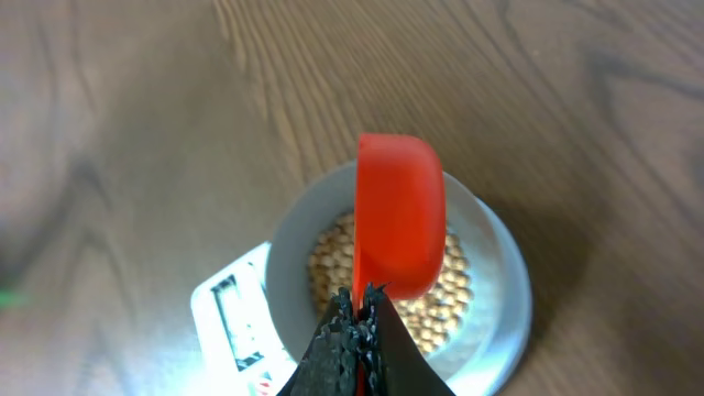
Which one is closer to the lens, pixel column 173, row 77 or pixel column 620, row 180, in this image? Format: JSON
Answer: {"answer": "pixel column 620, row 180"}
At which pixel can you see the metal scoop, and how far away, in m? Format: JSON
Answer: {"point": null, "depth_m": null}
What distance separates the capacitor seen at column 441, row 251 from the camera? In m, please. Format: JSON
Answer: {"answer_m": null}
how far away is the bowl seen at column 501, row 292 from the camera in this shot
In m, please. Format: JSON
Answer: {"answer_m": 0.154}
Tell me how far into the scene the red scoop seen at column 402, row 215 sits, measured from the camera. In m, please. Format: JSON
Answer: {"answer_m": 0.119}
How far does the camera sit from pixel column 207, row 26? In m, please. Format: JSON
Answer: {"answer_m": 0.421}
